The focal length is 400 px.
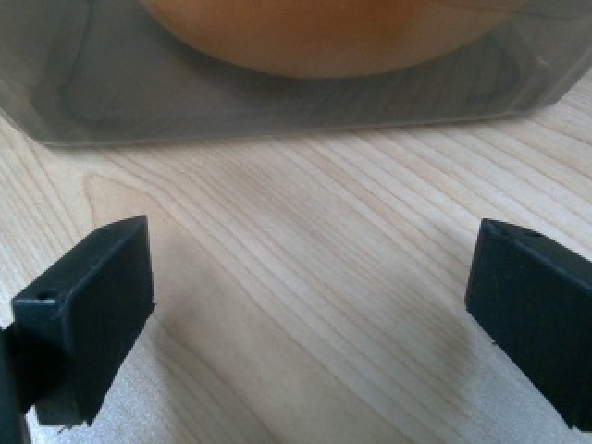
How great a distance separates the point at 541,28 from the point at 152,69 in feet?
0.32

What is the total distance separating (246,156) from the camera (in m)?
0.13

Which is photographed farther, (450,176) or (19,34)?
(450,176)

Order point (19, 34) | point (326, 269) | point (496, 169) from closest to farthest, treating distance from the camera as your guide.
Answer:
1. point (19, 34)
2. point (326, 269)
3. point (496, 169)

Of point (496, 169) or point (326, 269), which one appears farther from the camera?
point (496, 169)

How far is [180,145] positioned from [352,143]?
0.06m

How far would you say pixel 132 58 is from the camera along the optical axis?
9.7cm

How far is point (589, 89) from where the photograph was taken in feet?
0.51

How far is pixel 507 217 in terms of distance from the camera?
0.408 feet

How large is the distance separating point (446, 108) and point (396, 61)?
32 mm

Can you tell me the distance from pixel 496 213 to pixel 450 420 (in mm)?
62

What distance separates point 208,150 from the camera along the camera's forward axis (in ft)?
0.44

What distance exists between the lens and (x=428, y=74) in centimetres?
11.5

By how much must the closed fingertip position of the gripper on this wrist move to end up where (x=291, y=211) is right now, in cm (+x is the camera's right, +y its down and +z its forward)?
(-0.3, -1.0, 1.0)

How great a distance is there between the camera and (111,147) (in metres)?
0.13

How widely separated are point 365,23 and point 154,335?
93 mm

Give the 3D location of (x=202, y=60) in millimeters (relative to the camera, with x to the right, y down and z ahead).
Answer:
(-24, -41, 100)

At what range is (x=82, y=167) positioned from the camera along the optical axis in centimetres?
13.0

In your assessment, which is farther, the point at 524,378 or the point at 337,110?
the point at 337,110

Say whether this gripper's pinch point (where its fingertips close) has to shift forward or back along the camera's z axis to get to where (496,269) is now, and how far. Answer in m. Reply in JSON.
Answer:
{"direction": "back", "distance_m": 0.029}

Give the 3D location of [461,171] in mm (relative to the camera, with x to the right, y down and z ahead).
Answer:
(53, -16, 133)

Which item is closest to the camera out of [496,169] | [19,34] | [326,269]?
[19,34]

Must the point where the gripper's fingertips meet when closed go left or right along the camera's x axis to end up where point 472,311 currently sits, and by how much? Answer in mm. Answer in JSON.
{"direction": "right", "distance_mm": 43}

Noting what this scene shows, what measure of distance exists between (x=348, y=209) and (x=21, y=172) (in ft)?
0.36

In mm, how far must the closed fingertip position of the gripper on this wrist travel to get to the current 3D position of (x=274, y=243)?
9

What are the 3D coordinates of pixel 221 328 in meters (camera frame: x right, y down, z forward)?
(-0.020, 0.028, 0.104)

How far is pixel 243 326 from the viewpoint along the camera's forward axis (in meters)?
0.10
